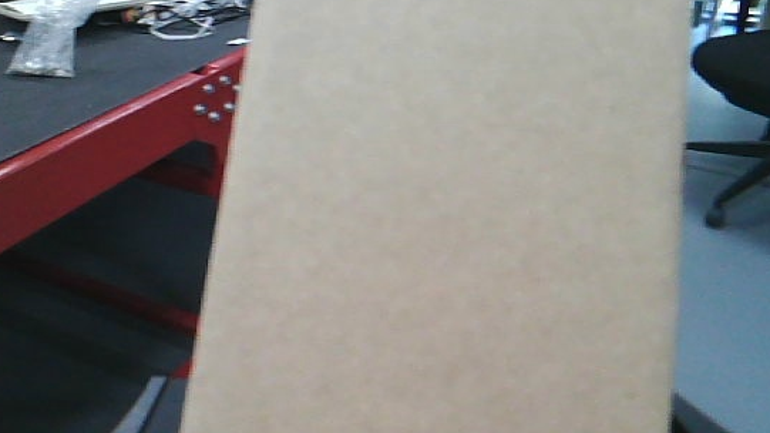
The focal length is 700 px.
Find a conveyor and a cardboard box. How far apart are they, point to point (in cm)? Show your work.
Conveyor: pixel (22, 124), depth: about 94.3 cm
Cardboard box: pixel (447, 252), depth: about 7.9 cm
Gap across the image: about 51.5 cm
Depth gap = 94.3 - 7.9 = 86.4 cm
Distance = sqrt(gap across the image^2 + depth gap^2) = sqrt(51.5^2 + 86.4^2) = 100.6 cm
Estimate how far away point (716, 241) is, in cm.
237.2
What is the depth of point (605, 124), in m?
0.077
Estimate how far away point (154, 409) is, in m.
0.088
